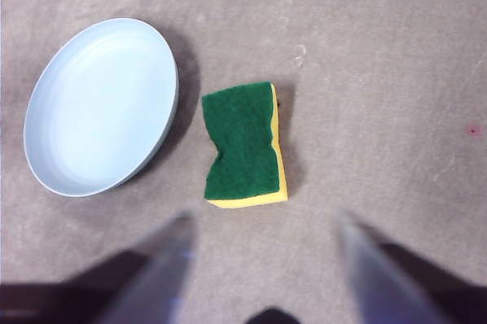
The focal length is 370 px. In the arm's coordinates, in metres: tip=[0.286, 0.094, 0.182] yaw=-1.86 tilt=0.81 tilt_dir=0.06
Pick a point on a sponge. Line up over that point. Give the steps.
Sponge: pixel (245, 177)
Where the gripper would land: (337, 255)
Gap right in the image ~ -0.065 m
Gap up in the image ~ 0.058 m
Image right, in the arm's axes = (cos(yaw), sin(yaw)) = (cos(-1.86), sin(-1.86)) = (-0.285, -0.958)
Image up, in the arm's axes = (-sin(yaw), cos(yaw)) = (0.958, -0.285)
Move = gap right * image right + gap up * image up = -0.065 * (-0.285, -0.958) + 0.058 * (0.958, -0.285) = (0.074, 0.046) m
Target = tip + move = (0.286, 0.094) + (0.074, 0.046) = (0.360, 0.140) m
Distance to move = sqrt(0.074**2 + 0.046**2) = 0.087 m
Lined up to begin with (within 0.02 m)? 0.087 >= 0.02, so no
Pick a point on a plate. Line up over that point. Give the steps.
Plate: pixel (100, 112)
Where the gripper would land: (337, 255)
Gap right in the image ~ -0.254 m
Gap up in the image ~ 0.156 m
Image right, in the arm's axes = (cos(yaw), sin(yaw)) = (cos(-1.86), sin(-1.86)) = (-0.285, -0.958)
Image up, in the arm's axes = (-sin(yaw), cos(yaw)) = (0.958, -0.285)
Move = gap right * image right + gap up * image up = -0.254 * (-0.285, -0.958) + 0.156 * (0.958, -0.285) = (0.222, 0.199) m
Target = tip + move = (0.286, 0.094) + (0.222, 0.199) = (0.508, 0.293) m
Distance to move = sqrt(0.222**2 + 0.199**2) = 0.298 m
Lined up to begin with (within 0.02 m)? 0.298 >= 0.02, so no
